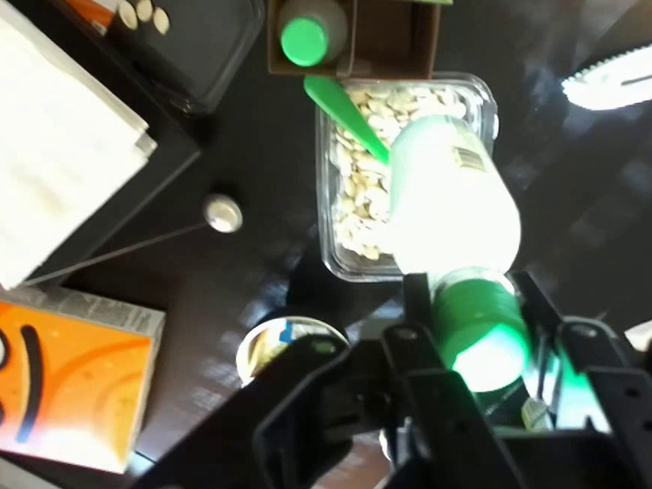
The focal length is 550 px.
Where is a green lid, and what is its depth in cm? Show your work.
Position in the image: (304, 38)
Opposite edges: (280, 42), (328, 42)
Size in the image = 328 - 280 = 48 px
Physical size ~ 2.7 cm
Distance from the camera = focal length * physical size / size in the image = 550 * 2.7 / 48 = 30.9 cm
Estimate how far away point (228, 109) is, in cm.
49.2
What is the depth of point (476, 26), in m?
0.465
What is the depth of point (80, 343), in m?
0.541
